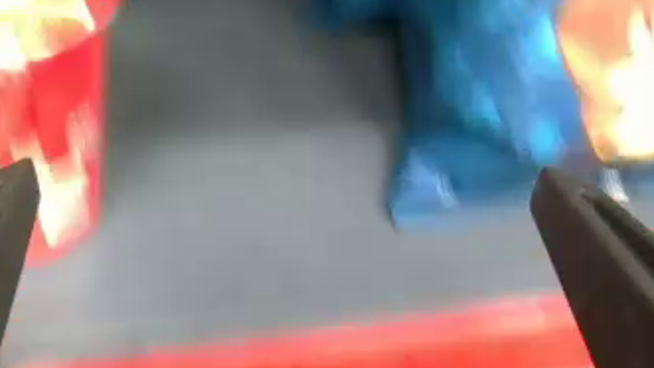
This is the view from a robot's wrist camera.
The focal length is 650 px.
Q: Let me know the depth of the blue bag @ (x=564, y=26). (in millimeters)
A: 276 millimeters
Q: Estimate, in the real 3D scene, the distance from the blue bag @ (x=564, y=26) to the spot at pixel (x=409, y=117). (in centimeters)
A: 8.3 centimeters
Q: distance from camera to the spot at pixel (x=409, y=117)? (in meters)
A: 0.332 meters
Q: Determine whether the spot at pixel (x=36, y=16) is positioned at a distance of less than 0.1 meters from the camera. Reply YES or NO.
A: NO
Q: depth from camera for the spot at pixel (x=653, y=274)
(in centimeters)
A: 10.1 centimeters
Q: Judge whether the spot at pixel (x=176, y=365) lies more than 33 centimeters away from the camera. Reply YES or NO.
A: NO
